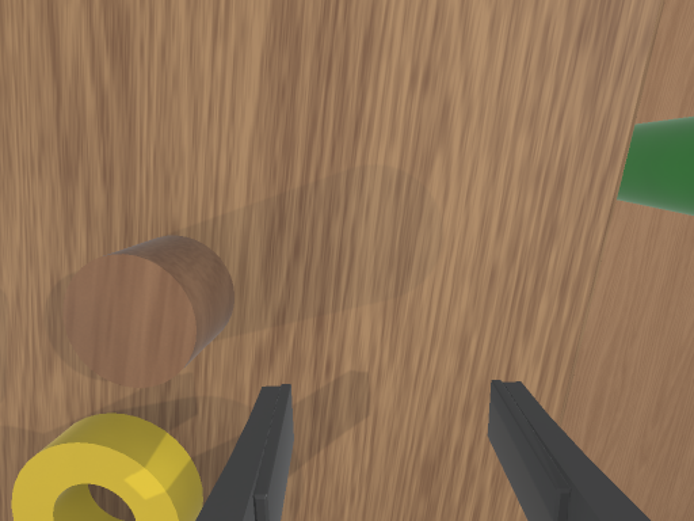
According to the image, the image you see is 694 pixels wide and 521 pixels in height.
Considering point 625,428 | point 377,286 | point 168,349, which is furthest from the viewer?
point 625,428

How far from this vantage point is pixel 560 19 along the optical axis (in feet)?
0.441

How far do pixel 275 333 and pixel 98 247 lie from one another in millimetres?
69

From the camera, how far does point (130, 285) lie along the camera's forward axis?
0.133m

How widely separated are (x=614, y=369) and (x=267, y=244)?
0.827 m

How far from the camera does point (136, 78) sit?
152 mm

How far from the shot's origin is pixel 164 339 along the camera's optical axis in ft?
0.445

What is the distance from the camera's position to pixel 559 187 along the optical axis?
5.68 inches

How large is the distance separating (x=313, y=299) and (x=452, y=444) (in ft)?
0.233

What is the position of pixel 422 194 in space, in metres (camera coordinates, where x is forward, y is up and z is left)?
(0.149, 0.021, -0.024)

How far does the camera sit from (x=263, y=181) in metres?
0.154

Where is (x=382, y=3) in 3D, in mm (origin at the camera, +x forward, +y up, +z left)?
(139, 75, -11)

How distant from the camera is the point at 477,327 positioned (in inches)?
6.16

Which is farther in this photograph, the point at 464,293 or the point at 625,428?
the point at 625,428

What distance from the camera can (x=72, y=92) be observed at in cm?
15.5

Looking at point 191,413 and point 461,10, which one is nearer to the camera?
point 461,10

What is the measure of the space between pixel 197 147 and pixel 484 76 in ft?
0.303

